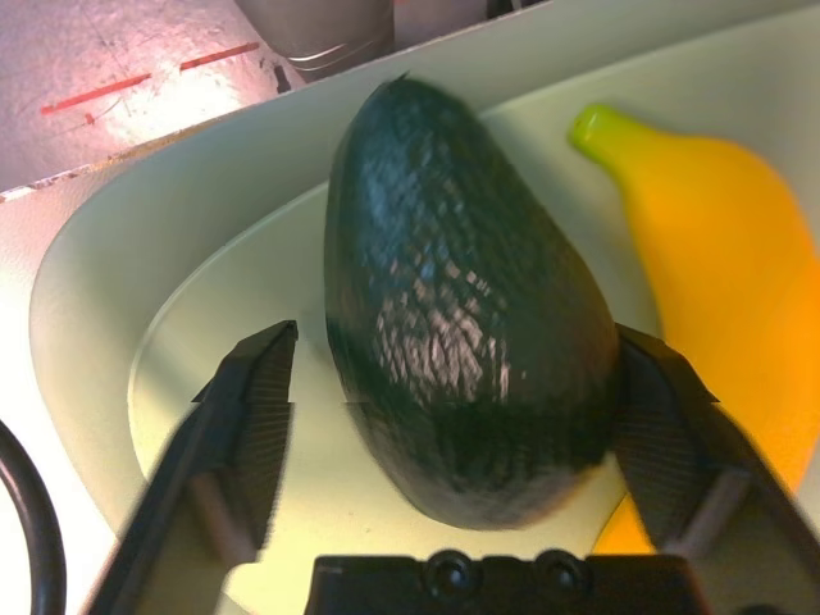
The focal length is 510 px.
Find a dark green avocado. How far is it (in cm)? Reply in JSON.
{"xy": [463, 359], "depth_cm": 9.1}
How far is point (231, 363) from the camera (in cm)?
10.1
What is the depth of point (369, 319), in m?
0.097
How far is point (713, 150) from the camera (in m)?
0.118
